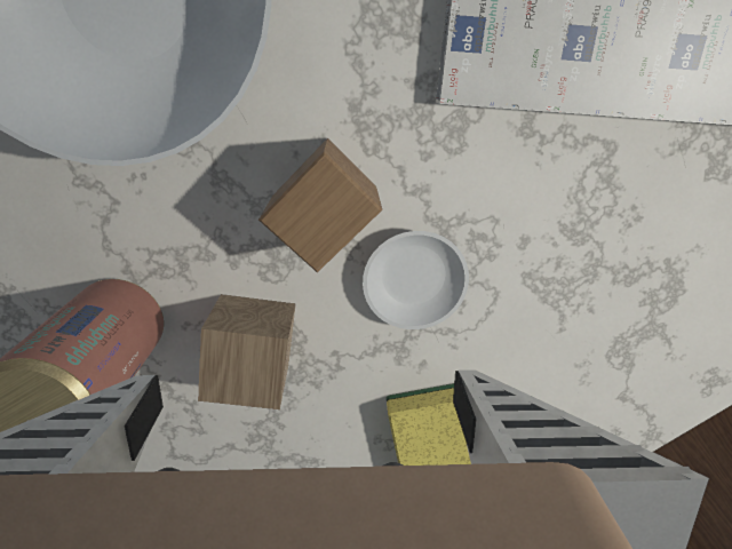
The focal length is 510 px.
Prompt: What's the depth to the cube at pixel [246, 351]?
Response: 0.34m

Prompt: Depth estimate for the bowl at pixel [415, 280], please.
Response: 0.39m

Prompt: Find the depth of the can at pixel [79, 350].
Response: 0.29m

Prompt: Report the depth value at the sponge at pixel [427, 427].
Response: 0.41m

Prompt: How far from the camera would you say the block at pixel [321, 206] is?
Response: 0.30m

